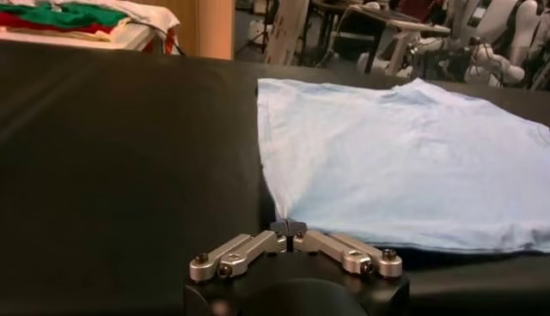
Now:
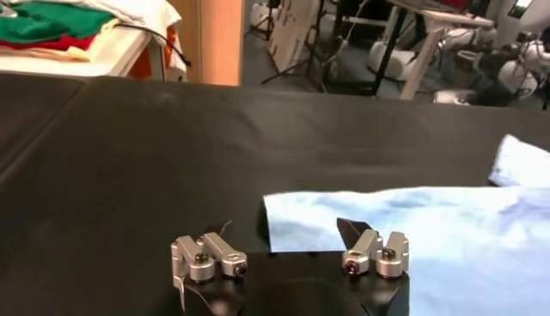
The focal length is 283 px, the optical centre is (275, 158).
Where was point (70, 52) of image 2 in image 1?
[98, 34]
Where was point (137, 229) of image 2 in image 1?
[141, 112]
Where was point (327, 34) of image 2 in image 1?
[314, 46]
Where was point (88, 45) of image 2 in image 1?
[110, 30]
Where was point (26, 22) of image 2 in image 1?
[67, 15]
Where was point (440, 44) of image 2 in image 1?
[412, 51]
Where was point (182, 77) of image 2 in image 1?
hidden
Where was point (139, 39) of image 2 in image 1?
[146, 32]
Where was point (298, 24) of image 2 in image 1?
[288, 36]
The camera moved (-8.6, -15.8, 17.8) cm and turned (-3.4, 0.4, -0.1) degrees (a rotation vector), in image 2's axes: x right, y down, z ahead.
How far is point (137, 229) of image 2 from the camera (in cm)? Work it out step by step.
Match in image 1: (141, 112)
Lens distortion: small
Without the rotation = (141, 112) rotated by (3.4, -0.4, 0.1) degrees = (137, 94)
Disparity in y = 94 − 229 = -135 px
Pixels from centre = 94 − 158 = -64 px
Depth = (focal length × move down − pixels from centre × move ahead) / disparity = (283 × (-15.8) − (-64) × 17.8) / (-135) = (-4471.4 − (-1139.2)) / (-135) = -3332.2 / (-135) = 24.7 cm
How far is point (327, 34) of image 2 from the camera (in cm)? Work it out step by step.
Match in image 1: (314, 46)
Lens distortion: small
Without the rotation = (314, 46) rotated by (3.4, -0.4, 0.1) degrees = (313, 26)
Disparity in x = 313 − 327 = -14 px
Pixels from centre = 313 − 275 = 38 px
Depth = (focal length × move right − pixels from centre × move ahead) / disparity = (283 × (-8.6) − 38 × 17.8) / (-14) = (-2433.8 − 676.4) / (-14) = -3110.2 / (-14) = 222.2 cm
